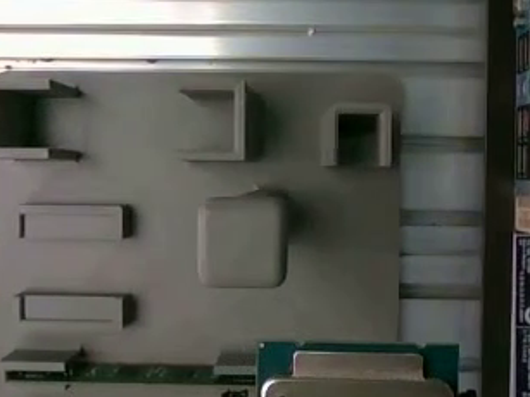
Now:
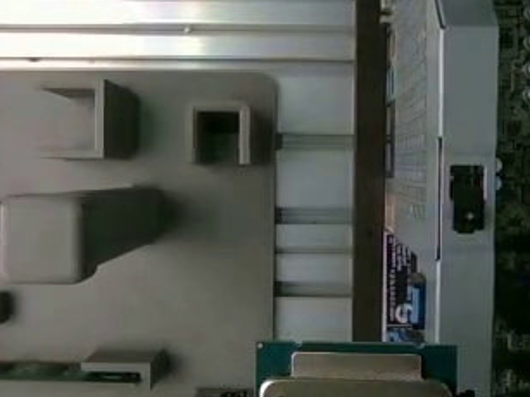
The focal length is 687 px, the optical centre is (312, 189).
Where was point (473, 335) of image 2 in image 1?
out of view
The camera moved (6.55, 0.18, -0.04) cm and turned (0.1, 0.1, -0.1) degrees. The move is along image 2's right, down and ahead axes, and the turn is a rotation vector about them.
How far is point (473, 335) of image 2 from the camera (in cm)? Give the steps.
Match in image 1: out of view, so can't triangulate
Estimated depth ≈ 19.8 cm
